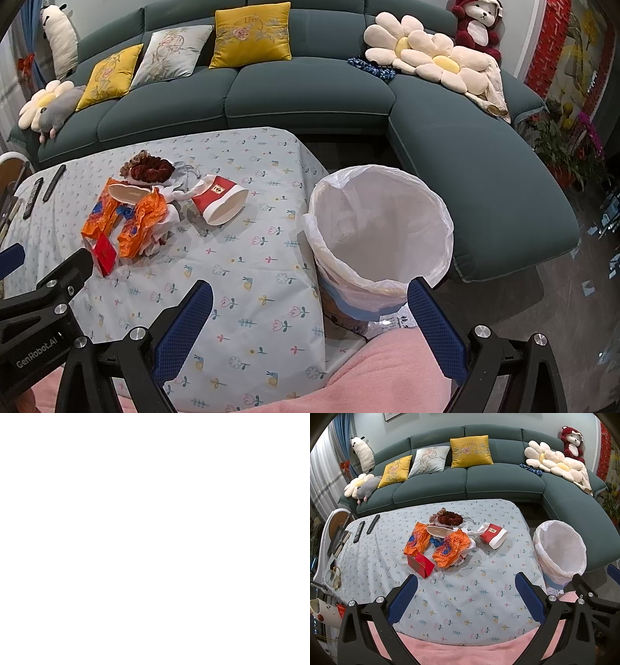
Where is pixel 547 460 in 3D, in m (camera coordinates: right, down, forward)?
(0.953, -0.916, 0.916)

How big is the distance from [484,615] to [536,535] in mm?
312

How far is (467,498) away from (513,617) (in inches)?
35.93

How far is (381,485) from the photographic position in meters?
1.063

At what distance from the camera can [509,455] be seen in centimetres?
106.5

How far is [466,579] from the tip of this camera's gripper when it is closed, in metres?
0.218

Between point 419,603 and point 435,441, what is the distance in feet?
5.277

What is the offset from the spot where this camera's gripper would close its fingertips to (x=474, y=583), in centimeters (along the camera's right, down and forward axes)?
(2.6, 9.2, 19.1)

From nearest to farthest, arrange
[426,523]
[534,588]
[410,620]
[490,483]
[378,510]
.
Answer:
[534,588] → [410,620] → [426,523] → [490,483] → [378,510]

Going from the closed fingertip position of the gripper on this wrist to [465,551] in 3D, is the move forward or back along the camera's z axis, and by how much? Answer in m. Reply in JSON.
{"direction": "forward", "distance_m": 0.213}

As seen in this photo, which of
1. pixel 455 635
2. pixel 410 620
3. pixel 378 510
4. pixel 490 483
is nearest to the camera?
pixel 455 635

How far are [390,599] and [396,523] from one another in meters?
0.567

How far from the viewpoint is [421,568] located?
1.068ft

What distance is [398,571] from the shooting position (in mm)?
365

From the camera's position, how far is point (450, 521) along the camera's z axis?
1.328ft

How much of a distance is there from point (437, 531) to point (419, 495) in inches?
27.92

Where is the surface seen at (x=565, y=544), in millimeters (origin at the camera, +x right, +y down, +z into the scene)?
(470, 26, 414)

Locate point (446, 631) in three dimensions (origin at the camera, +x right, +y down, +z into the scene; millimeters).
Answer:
(-48, 241, 237)

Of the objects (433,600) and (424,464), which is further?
(424,464)

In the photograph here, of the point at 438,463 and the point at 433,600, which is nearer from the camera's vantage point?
the point at 433,600

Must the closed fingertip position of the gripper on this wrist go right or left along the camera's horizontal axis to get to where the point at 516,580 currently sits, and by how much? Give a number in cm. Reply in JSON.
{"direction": "right", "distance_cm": 5.3}

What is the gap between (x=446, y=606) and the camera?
285 mm

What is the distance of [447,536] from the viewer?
37.5 centimetres

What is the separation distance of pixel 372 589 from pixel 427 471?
113.3cm

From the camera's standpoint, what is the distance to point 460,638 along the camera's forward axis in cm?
22.4

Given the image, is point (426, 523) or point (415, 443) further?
point (415, 443)

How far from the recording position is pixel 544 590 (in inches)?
10.70
